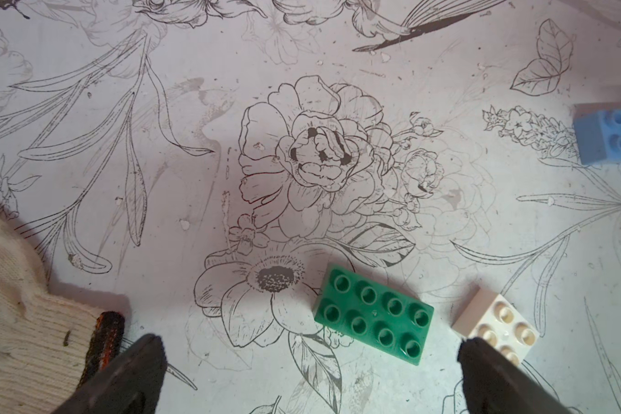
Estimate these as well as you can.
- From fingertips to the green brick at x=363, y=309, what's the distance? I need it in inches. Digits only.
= 3.5
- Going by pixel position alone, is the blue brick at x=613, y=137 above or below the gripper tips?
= above
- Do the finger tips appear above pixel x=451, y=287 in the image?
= no
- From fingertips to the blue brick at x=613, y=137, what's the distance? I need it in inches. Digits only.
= 9.4
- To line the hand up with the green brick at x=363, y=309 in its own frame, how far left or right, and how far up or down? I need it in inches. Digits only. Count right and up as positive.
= [1.1, -2.1]
